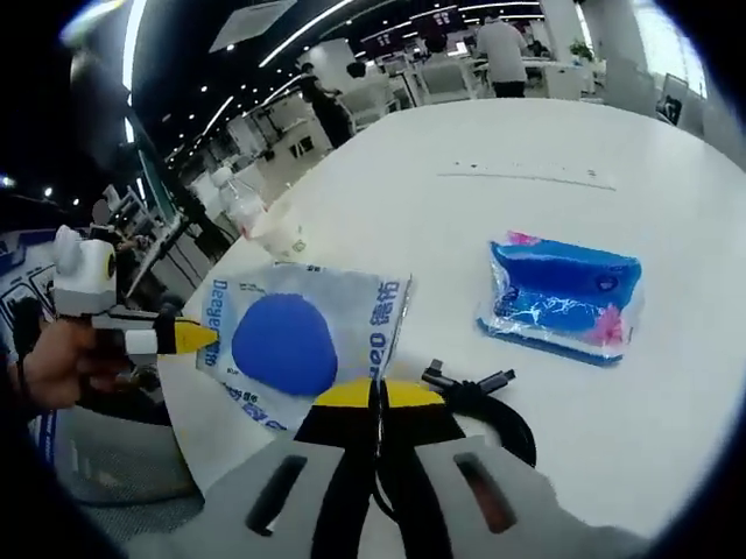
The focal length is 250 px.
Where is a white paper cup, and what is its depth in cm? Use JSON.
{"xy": [278, 232], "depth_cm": 28.0}
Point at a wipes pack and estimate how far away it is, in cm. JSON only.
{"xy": [301, 328], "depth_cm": 16.6}
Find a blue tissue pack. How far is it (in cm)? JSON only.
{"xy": [568, 299], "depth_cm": 14.6}
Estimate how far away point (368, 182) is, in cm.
44.8
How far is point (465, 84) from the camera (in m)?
1.511
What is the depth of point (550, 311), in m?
0.152
